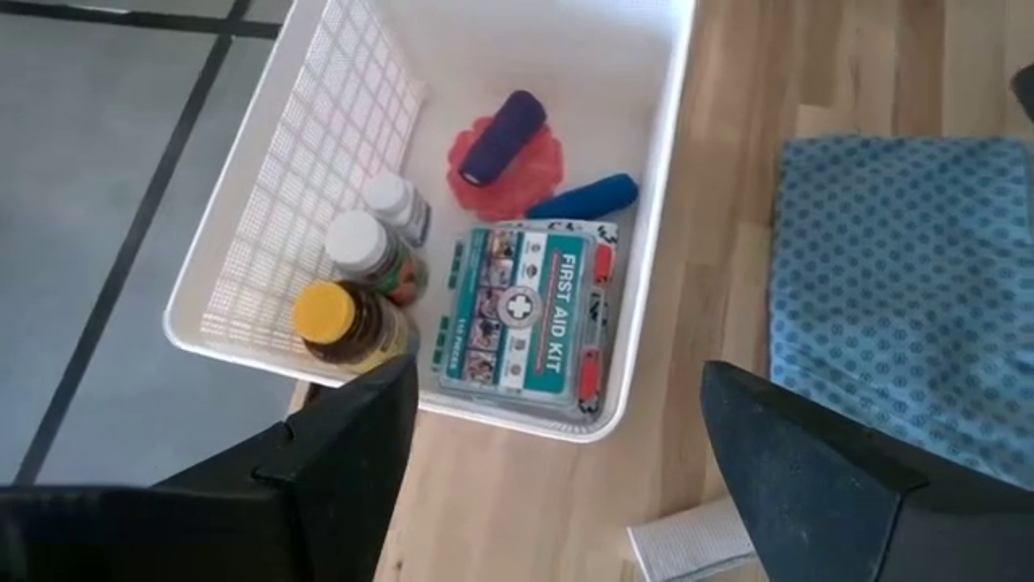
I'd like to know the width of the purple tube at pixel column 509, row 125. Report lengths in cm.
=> 4 cm
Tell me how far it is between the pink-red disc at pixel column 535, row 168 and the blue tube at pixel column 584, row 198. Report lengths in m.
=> 0.06 m
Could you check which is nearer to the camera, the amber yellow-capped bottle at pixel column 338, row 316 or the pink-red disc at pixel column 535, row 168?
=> The amber yellow-capped bottle
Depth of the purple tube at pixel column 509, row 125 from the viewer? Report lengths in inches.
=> 21 in
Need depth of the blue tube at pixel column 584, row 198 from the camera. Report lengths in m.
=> 0.51 m
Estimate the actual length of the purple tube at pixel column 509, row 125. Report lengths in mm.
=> 107 mm
